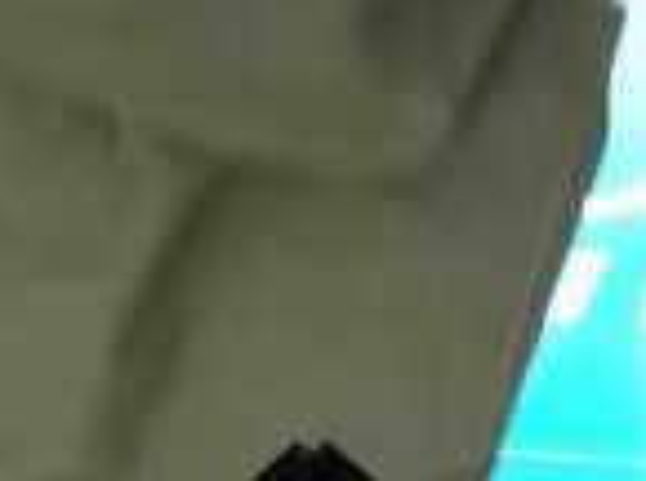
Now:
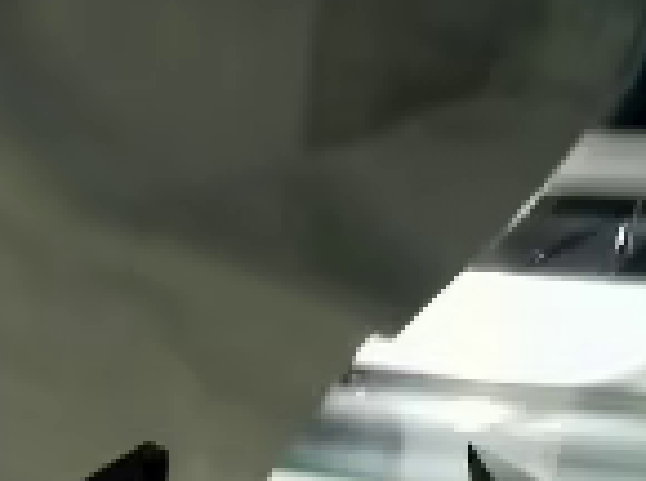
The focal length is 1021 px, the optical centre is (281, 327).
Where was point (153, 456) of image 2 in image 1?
on the gripper
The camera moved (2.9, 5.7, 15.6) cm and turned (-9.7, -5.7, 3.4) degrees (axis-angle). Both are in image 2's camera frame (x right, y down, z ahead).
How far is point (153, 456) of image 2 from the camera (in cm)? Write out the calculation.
Same point in image 1: it moves with the camera, so can't triangulate
Depth by eye ≈ 15.8 cm
